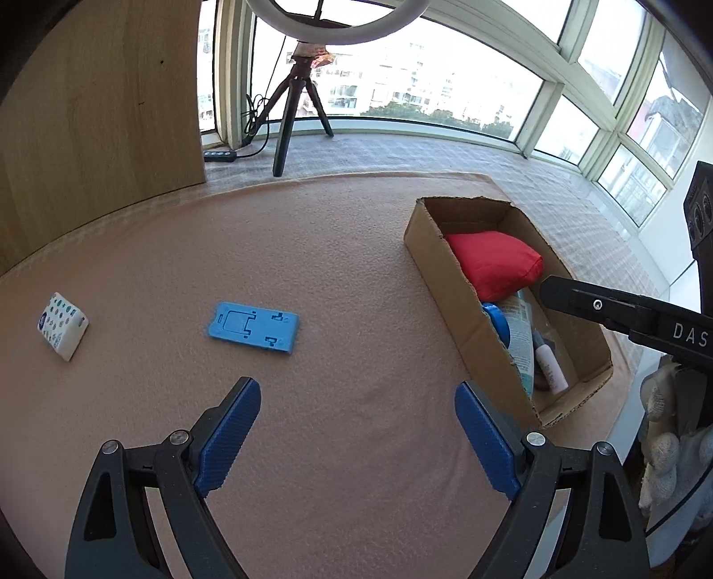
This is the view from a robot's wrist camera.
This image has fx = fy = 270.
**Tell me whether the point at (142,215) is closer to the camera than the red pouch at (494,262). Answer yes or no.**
No

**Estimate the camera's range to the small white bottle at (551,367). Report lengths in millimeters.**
It's 219 mm away.

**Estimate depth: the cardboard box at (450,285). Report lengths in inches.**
Close to 9.5 in.

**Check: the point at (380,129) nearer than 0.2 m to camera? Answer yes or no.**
No

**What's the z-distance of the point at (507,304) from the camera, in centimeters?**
The point at (507,304) sits about 24.9 cm away.

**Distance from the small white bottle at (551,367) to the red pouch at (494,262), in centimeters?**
Straight line: 12.2 cm.

